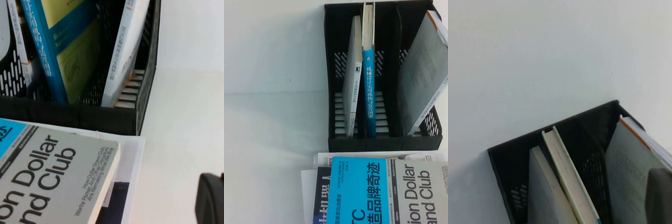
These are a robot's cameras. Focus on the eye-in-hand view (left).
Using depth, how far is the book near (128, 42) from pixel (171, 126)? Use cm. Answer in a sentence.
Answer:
The direct distance between the book near (128, 42) and pixel (171, 126) works out to 17.9 centimetres.
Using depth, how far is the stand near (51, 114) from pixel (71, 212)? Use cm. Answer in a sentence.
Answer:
The direct distance between the stand near (51, 114) and pixel (71, 212) works out to 19.2 centimetres.
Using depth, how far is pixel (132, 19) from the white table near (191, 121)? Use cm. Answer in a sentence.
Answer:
The direct distance between pixel (132, 19) and the white table near (191, 121) works out to 22.0 centimetres.
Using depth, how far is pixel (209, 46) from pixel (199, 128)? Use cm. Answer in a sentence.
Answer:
The direct distance between pixel (209, 46) and pixel (199, 128) works out to 19.2 centimetres.
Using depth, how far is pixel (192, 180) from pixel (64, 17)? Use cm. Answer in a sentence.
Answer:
The direct distance between pixel (192, 180) and pixel (64, 17) works out to 31.7 centimetres.
